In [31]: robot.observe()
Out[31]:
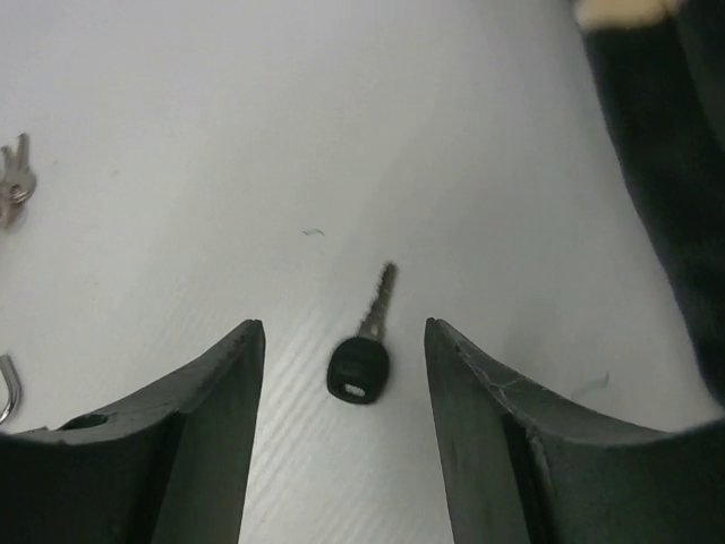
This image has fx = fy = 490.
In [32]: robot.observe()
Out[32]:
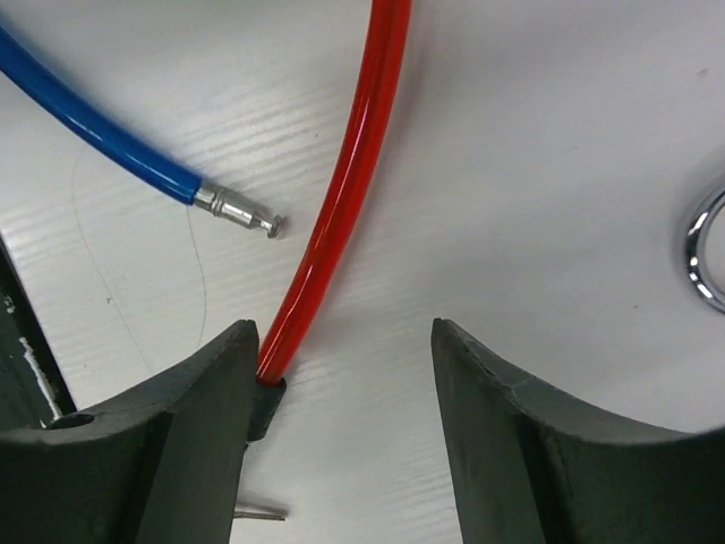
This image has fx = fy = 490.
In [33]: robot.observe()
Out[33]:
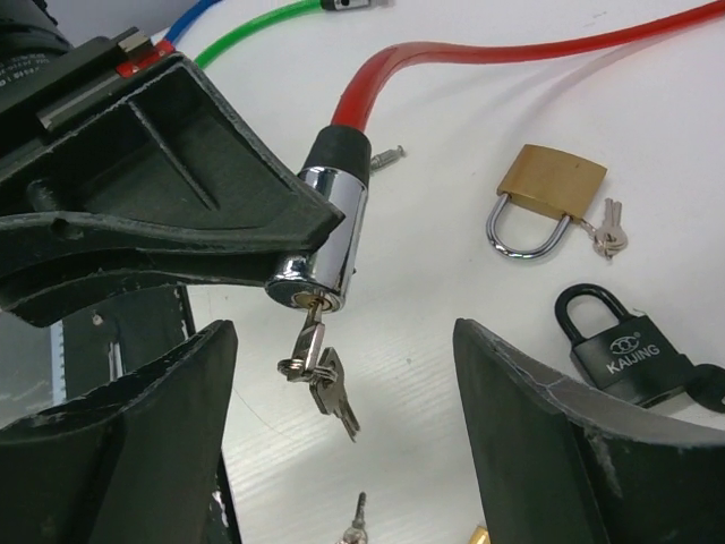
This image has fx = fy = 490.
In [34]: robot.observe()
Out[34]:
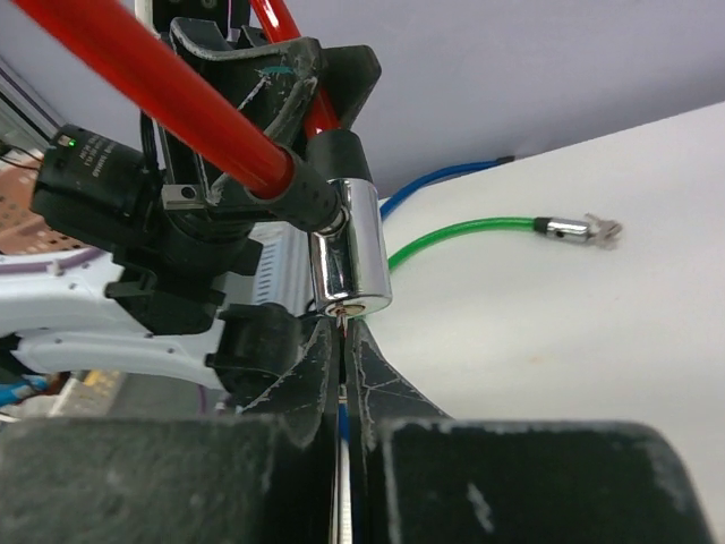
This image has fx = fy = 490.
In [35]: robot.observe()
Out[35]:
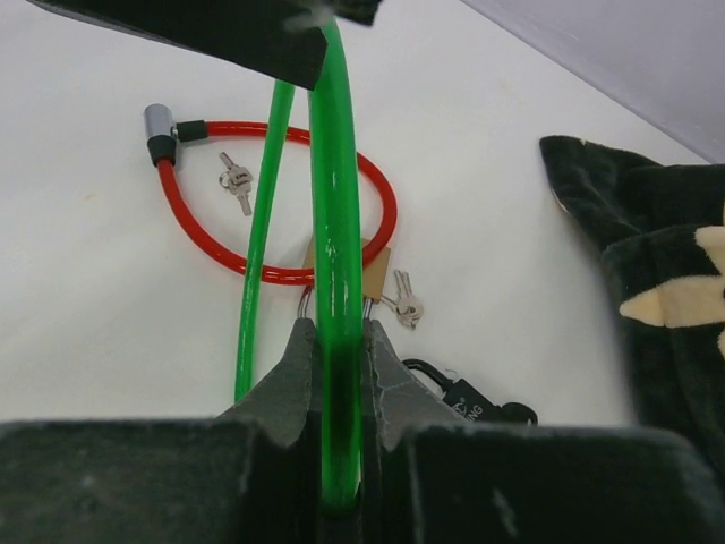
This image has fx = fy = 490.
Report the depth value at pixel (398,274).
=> 16.3in
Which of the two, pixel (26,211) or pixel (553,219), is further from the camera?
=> Pixel (553,219)
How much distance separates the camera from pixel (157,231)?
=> 15.8in
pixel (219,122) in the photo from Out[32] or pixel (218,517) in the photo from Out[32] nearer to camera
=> Pixel (218,517) in the photo from Out[32]
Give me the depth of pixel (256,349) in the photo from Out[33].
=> 15.2in
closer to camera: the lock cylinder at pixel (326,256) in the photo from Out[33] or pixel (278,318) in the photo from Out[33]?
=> The lock cylinder at pixel (326,256) in the photo from Out[33]
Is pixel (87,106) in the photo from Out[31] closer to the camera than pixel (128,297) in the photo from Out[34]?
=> Yes
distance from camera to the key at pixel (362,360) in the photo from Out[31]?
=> 8.3in
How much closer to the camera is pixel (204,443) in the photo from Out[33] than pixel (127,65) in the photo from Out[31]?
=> 6.8in
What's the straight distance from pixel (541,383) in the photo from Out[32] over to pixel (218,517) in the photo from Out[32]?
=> 2.9in
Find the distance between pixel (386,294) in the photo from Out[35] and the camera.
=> 15.9in
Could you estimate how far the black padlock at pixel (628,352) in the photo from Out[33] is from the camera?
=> 11.7in
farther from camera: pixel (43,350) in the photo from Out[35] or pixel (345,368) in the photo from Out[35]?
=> Pixel (43,350) in the photo from Out[35]
